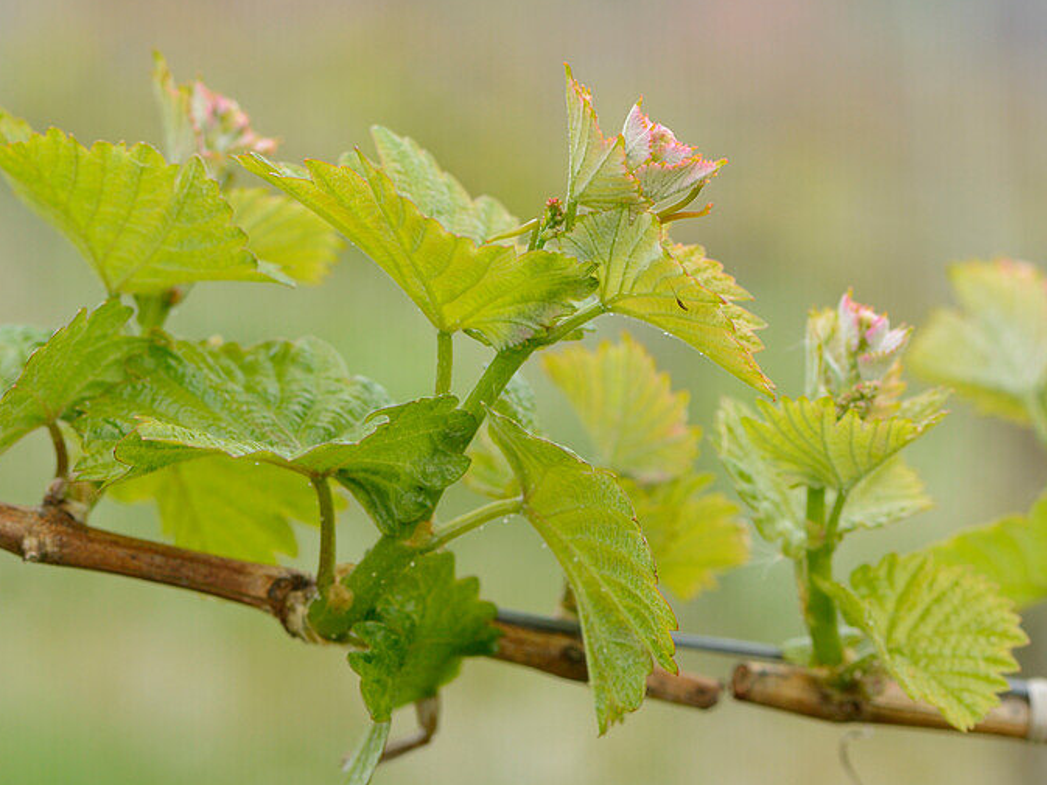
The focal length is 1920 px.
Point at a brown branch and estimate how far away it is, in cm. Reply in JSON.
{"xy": [1016, 723], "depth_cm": 46.0}
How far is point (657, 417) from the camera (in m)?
0.470
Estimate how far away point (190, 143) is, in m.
0.430
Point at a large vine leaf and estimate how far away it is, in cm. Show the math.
Location: (437, 255)
Endpoints: (246, 156), (557, 317)
Size in pixels = sqrt((557 - 246)**2 + (317 - 156)**2) = 350 px
Physical size ~ 6.6 cm
Depth = focal length * physical size / size in pixels = 1920 * 6.6 / 350 = 36.2 cm
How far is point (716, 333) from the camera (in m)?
0.362
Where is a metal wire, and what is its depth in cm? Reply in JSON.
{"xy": [719, 648], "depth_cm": 46.9}
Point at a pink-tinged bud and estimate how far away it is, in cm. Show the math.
Location: (663, 162)
Endpoints: (626, 117), (696, 193)
Size in pixels = sqrt((696 - 626)**2 + (193 - 117)**2) = 103 px
Physical size ~ 2.0 cm
Depth = focal length * physical size / size in pixels = 1920 * 2.0 / 103 = 37.3 cm
